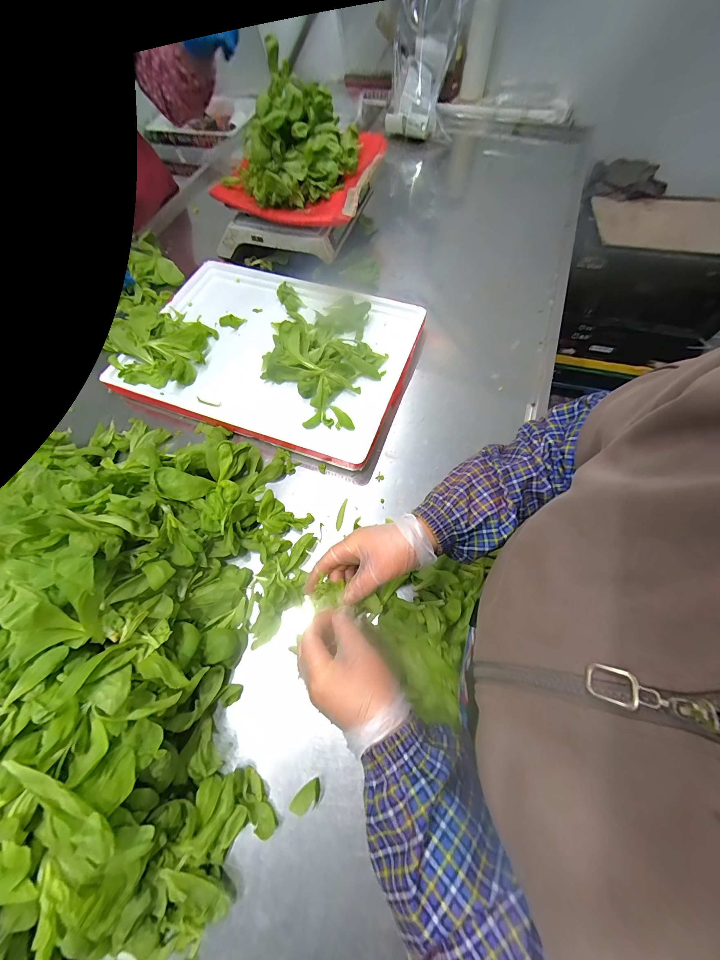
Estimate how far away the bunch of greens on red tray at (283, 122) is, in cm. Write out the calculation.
Opposite edges: (273, 35), (230, 184)
Physical size ≈ 32.4 cm
Apparent size = √((273 - 230)² + (184 - 35)²) = 155 px
Focal length ≈ 320 px
Depth = focal length · physical size / apparent size = 320 · 32.4 / 155 = 66.9 cm
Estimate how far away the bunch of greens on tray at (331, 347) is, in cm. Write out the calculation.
Opposite edges: (348, 297), (348, 430)
Physical size ≈ 25.5 cm
Apparent size = 430 - 297 = 133 px
Depth = focal length · physical size / apparent size = 320 · 25.5 / 133 = 61.4 cm
